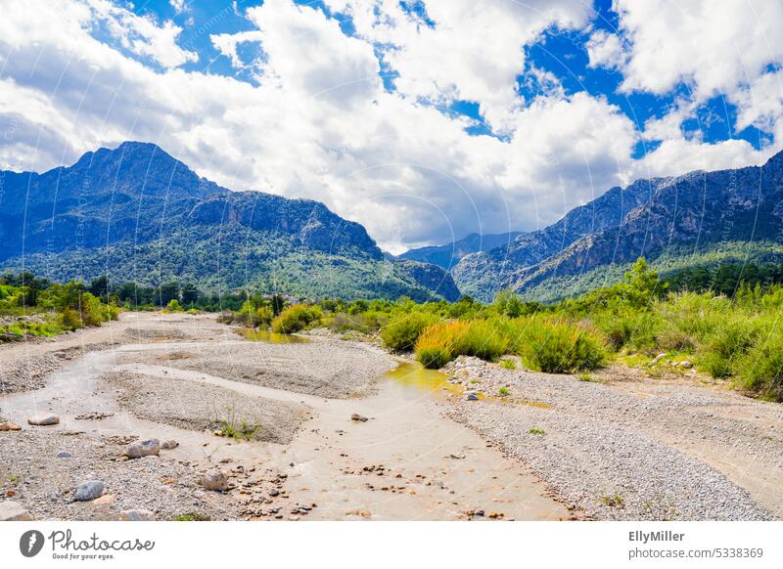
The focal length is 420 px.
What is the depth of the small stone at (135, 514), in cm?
469.9
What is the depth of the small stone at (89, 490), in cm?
504.3
